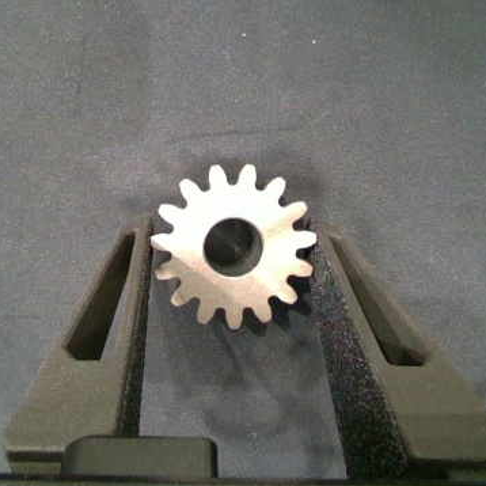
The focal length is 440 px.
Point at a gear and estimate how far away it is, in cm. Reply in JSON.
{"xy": [232, 280], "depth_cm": 11.0}
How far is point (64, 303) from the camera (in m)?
0.139
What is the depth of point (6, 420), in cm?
14.3
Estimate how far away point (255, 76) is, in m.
0.131
